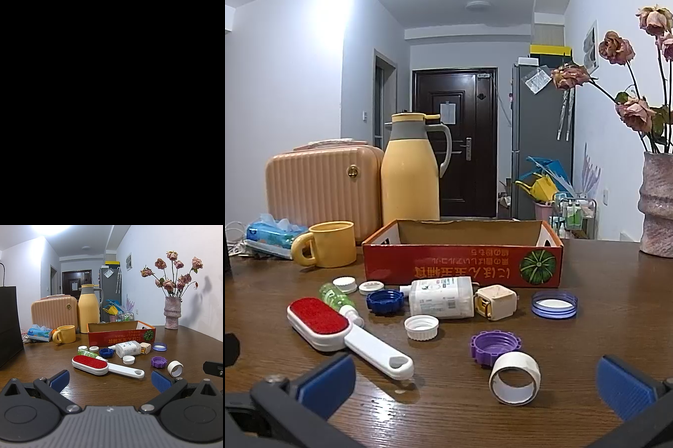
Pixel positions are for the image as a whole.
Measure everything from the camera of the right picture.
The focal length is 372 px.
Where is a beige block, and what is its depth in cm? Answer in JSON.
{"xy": [496, 303], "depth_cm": 49.0}
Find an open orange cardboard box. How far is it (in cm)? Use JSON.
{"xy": [462, 258], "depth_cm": 59.8}
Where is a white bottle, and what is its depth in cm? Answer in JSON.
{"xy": [441, 297], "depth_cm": 48.0}
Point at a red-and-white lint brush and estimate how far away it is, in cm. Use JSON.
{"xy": [342, 334], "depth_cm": 40.3}
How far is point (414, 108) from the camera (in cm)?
481.8
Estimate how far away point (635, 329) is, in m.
0.47
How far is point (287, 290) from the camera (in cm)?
59.1
